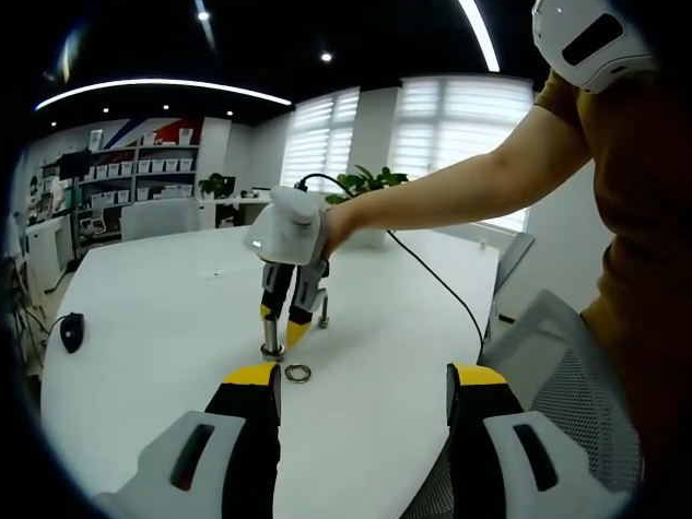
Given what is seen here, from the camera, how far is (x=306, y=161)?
3649mm

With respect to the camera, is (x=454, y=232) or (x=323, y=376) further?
(x=454, y=232)

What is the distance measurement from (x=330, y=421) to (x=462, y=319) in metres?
0.392

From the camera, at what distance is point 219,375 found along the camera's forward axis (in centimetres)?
23.6

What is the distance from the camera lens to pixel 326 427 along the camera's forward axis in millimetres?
197

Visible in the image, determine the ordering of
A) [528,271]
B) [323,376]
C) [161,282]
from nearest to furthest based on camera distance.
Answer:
[323,376], [161,282], [528,271]

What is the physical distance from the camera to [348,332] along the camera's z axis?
0.382 meters

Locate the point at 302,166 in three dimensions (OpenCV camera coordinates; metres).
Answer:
(-0.763, -1.606, 3.731)

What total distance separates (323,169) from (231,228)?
2.687 meters

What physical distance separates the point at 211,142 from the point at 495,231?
4.853m

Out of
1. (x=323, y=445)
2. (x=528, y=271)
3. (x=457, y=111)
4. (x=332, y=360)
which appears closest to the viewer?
(x=323, y=445)

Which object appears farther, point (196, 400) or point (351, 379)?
point (351, 379)

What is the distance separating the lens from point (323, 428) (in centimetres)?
19.5

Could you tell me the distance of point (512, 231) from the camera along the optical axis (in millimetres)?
1862

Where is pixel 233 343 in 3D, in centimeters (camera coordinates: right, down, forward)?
(-17.0, 12.4, 30.2)

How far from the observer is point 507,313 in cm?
189.9

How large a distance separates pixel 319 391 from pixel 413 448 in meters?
0.131

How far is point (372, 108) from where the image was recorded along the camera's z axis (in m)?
2.672

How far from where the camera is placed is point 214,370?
24.0 cm

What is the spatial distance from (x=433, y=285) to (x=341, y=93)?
363.2 centimetres

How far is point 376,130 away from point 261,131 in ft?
10.076

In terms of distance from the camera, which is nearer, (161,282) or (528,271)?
(161,282)

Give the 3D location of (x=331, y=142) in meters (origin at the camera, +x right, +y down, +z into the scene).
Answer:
(-0.233, -1.818, 3.273)
